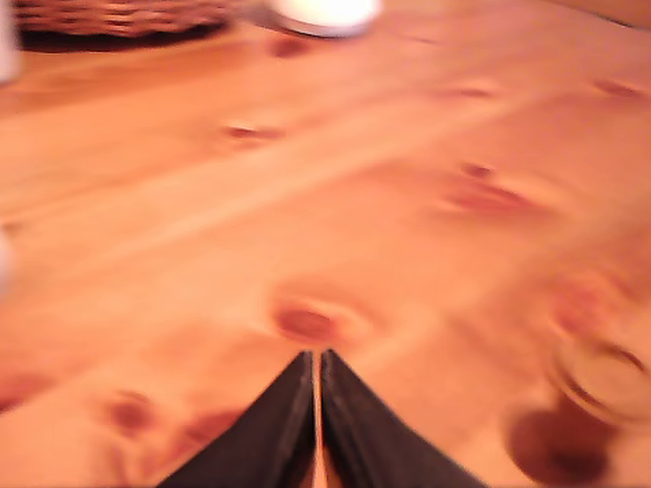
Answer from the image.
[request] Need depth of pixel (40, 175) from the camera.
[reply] About 26.5 cm
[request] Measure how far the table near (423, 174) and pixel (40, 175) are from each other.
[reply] About 17.4 cm
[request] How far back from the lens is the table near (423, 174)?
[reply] About 29.9 cm
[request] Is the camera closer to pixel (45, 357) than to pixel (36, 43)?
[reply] Yes
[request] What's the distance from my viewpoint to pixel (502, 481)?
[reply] About 17.2 cm
